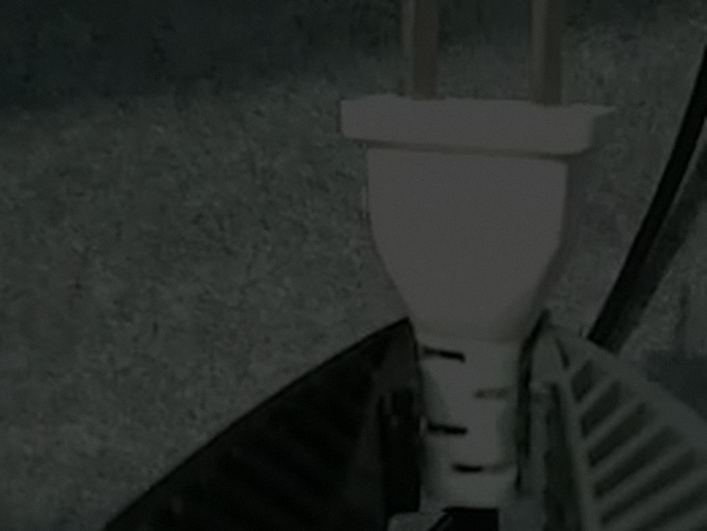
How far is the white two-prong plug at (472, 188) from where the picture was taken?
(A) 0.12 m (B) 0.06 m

(A) 0.12 m

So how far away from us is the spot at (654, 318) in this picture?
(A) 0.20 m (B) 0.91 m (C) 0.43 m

(A) 0.20 m

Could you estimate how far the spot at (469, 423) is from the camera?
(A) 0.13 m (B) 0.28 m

(A) 0.13 m

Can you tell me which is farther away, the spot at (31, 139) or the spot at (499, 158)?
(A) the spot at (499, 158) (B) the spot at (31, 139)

(B) the spot at (31, 139)

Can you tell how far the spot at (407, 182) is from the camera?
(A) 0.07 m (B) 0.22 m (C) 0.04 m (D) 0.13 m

(D) 0.13 m

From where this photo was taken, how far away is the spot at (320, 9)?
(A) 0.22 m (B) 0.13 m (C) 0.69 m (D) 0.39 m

(A) 0.22 m

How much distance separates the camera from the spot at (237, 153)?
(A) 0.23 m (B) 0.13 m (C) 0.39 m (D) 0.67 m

(A) 0.23 m

